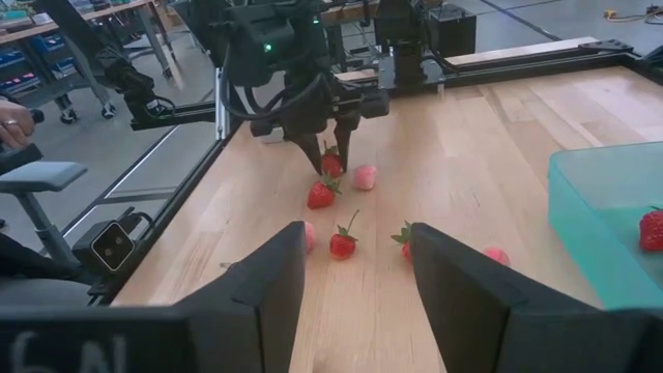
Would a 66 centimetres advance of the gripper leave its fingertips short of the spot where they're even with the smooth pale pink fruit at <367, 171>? Nope.
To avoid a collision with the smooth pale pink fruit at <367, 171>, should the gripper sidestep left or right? Left.
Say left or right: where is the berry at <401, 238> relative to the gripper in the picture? Right.
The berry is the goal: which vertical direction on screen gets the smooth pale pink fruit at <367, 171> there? Down.
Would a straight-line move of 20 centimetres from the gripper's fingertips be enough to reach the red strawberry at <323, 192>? Nope.
